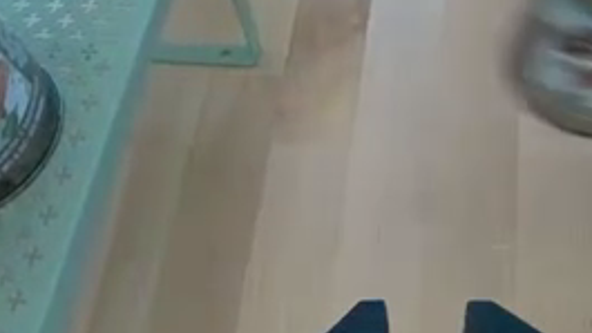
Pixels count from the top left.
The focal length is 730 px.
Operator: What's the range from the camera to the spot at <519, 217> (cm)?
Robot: Roughly 37.3 cm from the viewpoint.
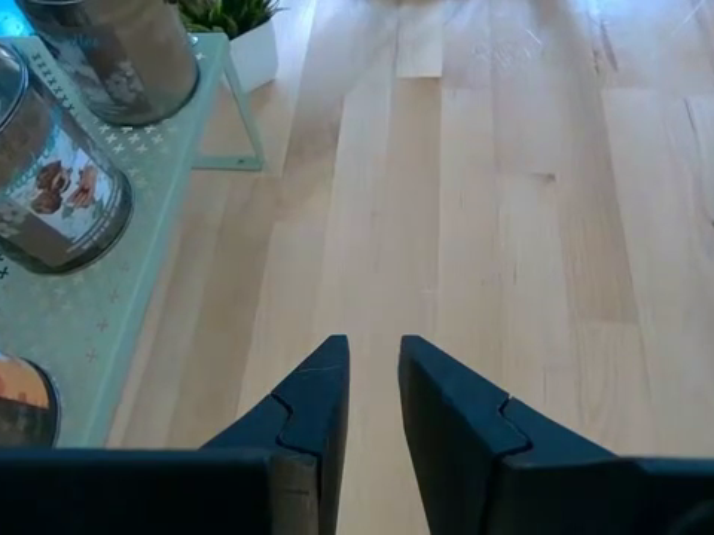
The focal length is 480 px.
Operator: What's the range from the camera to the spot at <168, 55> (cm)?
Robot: Roughly 25.9 cm from the viewpoint.
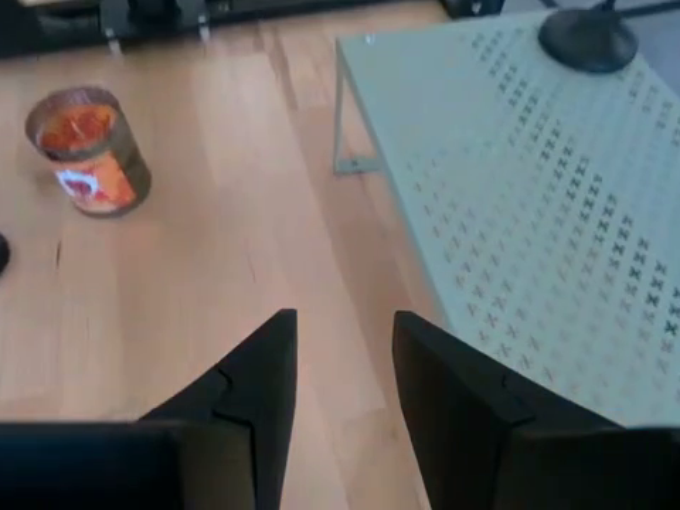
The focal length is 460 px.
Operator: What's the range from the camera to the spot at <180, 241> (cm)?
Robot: Roughly 40.4 cm from the viewpoint.
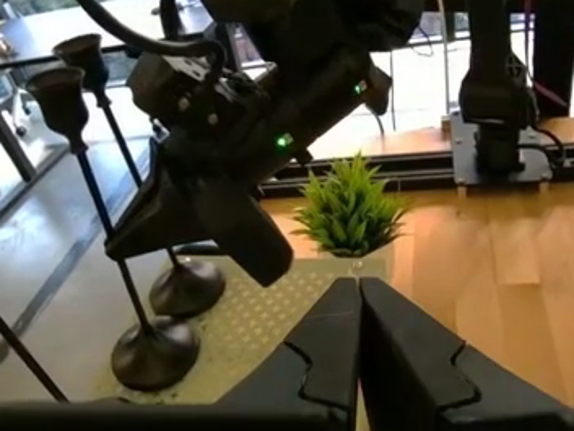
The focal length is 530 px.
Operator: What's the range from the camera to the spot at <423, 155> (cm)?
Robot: Roughly 80.8 cm from the viewpoint.
